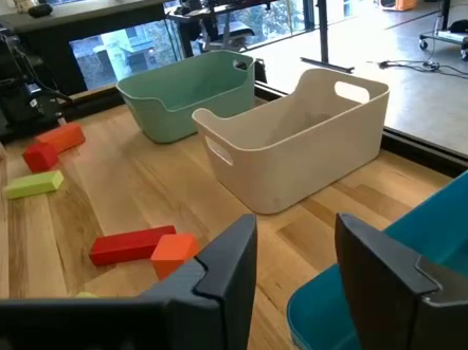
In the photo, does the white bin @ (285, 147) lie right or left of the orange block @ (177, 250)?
Right
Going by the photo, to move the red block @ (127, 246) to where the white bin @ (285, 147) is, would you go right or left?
Right
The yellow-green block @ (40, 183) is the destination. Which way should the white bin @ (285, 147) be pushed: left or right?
Left
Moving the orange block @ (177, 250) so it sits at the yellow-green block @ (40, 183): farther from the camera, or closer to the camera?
Farther
